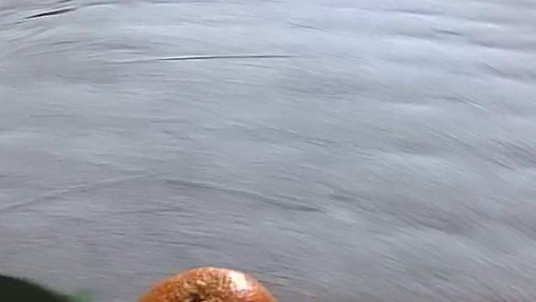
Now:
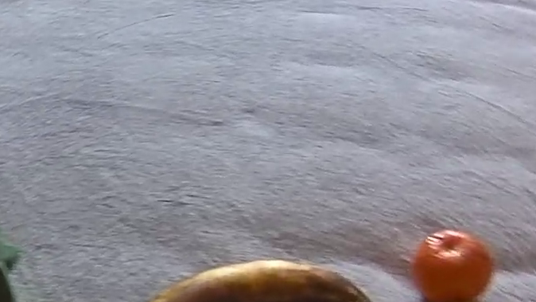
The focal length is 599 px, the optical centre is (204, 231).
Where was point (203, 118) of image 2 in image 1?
[296, 203]
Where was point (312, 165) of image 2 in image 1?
[399, 251]
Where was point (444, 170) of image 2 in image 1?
[526, 257]
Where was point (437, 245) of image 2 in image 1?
out of view
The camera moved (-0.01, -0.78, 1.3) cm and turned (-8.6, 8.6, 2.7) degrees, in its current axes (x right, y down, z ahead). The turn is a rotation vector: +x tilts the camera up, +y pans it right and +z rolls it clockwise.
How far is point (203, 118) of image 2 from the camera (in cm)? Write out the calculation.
Same point in image 1: (296, 203)
Lens distortion: small
Corrected for the turn = (296, 203) rotated by (8.6, -8.6, -2.7) degrees = (203, 110)
Parallax in y = 110 − 118 = -8 px, too small to triangulate
Depth by eye ≈ 45.5 cm
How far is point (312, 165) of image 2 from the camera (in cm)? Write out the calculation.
Same point in image 1: (399, 251)
Lens distortion: too large to triangulate
Depth by eye ≈ 41.3 cm
